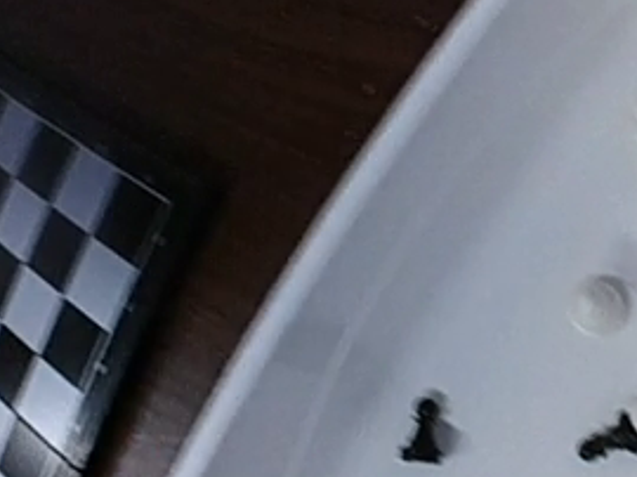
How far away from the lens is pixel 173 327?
0.35 meters

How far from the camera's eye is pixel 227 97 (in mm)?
353

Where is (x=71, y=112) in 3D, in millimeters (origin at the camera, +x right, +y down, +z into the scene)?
(-120, -59, 372)

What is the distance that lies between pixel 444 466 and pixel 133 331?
0.14 m

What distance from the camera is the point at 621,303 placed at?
0.870 ft

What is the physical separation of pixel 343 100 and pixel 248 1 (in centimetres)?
7.2

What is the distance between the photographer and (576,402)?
26.9 cm

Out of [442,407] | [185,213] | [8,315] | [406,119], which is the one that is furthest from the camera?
[8,315]

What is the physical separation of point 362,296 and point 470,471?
0.08 meters

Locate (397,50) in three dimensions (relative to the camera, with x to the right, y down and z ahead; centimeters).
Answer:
(3.2, -7.7, 32.1)

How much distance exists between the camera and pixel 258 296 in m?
0.33

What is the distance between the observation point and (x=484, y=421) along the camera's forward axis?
0.926 ft

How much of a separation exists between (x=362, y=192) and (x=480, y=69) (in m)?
0.05

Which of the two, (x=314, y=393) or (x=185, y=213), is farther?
(x=185, y=213)

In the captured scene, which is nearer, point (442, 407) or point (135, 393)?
point (442, 407)

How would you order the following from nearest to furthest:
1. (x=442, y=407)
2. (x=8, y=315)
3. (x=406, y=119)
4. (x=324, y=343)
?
1. (x=406, y=119)
2. (x=324, y=343)
3. (x=442, y=407)
4. (x=8, y=315)

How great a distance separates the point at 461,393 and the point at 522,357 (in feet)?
0.09

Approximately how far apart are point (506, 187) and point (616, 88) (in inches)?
2.19

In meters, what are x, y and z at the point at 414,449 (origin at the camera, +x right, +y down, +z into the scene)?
(0.034, 0.077, 0.284)

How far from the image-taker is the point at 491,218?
289 millimetres

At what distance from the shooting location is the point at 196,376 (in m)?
0.34

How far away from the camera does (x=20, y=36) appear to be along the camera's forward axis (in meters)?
0.42

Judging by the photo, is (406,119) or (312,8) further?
(312,8)
